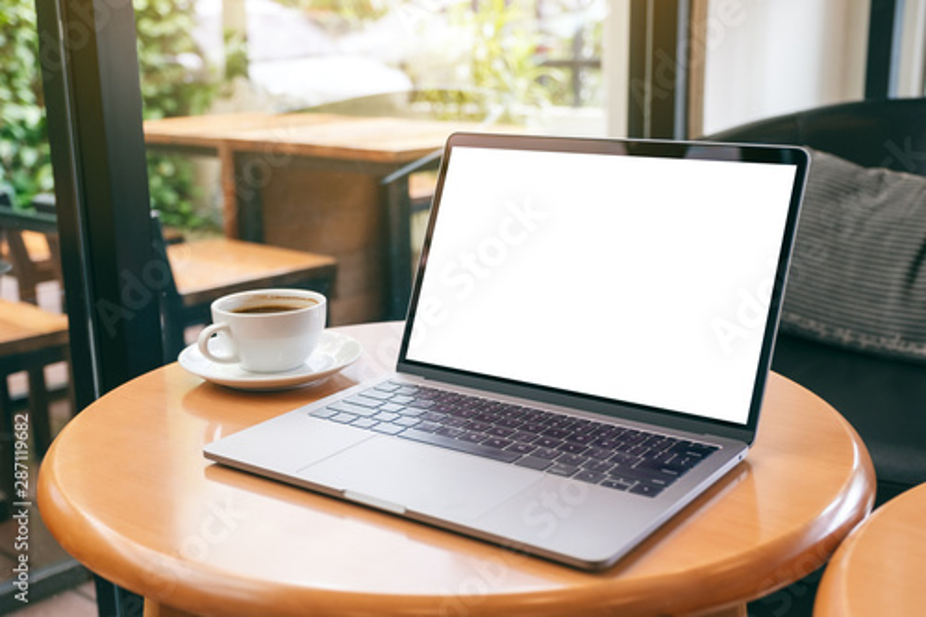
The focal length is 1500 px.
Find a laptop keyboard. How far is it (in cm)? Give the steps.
Pixel: (521, 436)
Edge pixels: (313, 410), (710, 454)
Size in pixels = sqrt((710 - 313)^2 + (454 - 410)^2) = 399 px
Actual size ≈ 27.7 cm
Depth = focal length * actual size / size in pixels = 1500 * 27.7 / 399 = 104.1 cm
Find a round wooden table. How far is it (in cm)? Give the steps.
Pixel: (395, 560)
Edge pixels: (39, 508), (847, 530)
Size in pixels = sqrt((847 - 39)^2 + (530 - 508)^2) = 808 px
Actual size ≈ 50.3 cm
Depth = focal length * actual size / size in pixels = 1500 * 50.3 / 808 = 93.4 cm
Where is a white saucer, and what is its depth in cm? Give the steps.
Pixel: (299, 377)
Edge pixels: (184, 367), (358, 356)
Size in pixels = sqrt((358 - 184)^2 + (367 - 356)^2) = 174 px
Actual size ≈ 14.0 cm
Depth = focal length * actual size / size in pixels = 1500 * 14.0 / 174 = 120.7 cm
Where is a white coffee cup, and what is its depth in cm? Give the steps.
Pixel: (265, 328)
Edge pixels: (199, 339), (325, 317)
Size in pixels = sqrt((325 - 199)^2 + (339 - 317)^2) = 128 px
Actual size ≈ 10.0 cm
Depth = focal length * actual size / size in pixels = 1500 * 10.0 / 128 = 117.2 cm
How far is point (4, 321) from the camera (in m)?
1.395
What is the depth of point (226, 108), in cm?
158.8
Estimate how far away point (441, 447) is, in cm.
103.1
